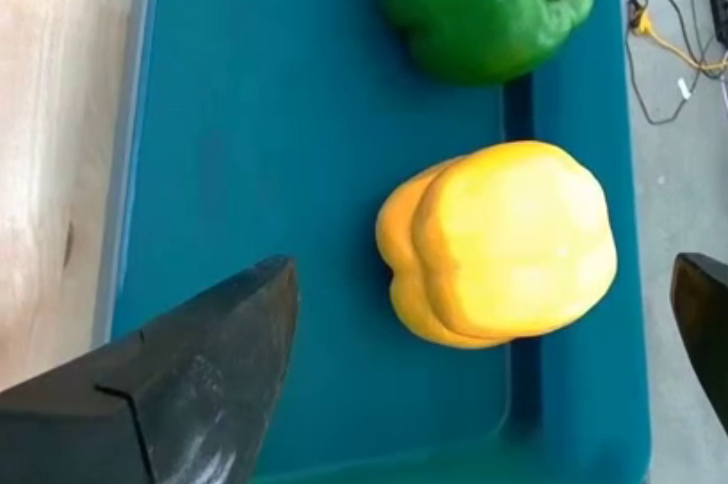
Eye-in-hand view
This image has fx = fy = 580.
Input: Where along the depth axis is the blue tray, counting from the camera (cm)? No need to be exact. Number only.
Output: 22
Input: How wide must the gripper open to fit around the yellow pepper near (493, 226) (cm)? No need to be exact. Number only.
Output: 8
Input: please estimate depth for the yellow pepper near (493, 226)
Answer in cm. No need to be exact. Number only.
Output: 19
